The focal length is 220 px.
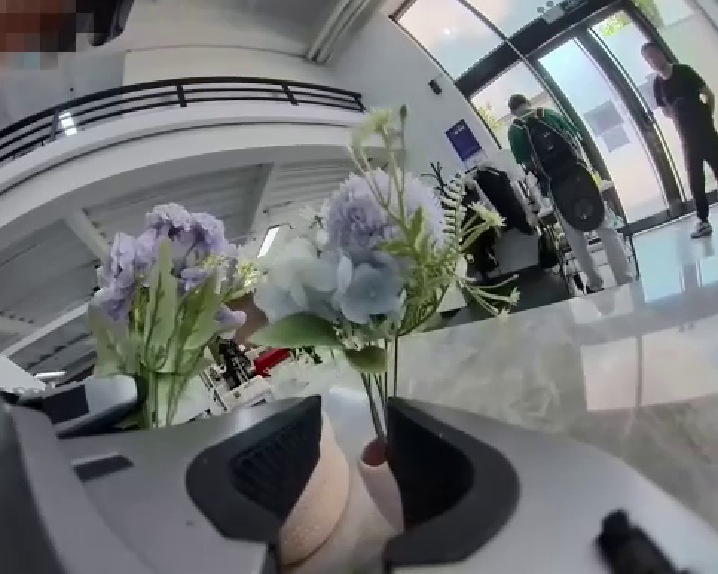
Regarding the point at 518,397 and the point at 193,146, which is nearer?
the point at 518,397

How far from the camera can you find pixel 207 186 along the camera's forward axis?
82.09 inches

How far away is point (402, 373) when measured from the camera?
0.518 m

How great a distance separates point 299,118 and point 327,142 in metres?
0.389

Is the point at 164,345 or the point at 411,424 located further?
the point at 164,345

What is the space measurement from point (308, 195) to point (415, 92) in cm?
234.2

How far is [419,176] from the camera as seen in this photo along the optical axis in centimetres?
304.4

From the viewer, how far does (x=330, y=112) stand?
214.9 cm

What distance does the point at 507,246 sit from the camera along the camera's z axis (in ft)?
8.093

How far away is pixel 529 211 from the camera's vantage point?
6.811ft

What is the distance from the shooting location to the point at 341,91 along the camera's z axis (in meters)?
2.851

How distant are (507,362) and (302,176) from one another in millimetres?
3331

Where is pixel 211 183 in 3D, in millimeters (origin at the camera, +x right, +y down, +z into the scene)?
(-1648, -1163, 2090)

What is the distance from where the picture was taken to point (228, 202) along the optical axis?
101.64 inches

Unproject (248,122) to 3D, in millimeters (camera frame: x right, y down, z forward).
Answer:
(-989, -1496, 1621)

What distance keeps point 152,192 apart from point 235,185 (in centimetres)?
96.9

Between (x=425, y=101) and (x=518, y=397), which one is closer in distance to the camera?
(x=518, y=397)

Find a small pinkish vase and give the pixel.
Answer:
(317,501)
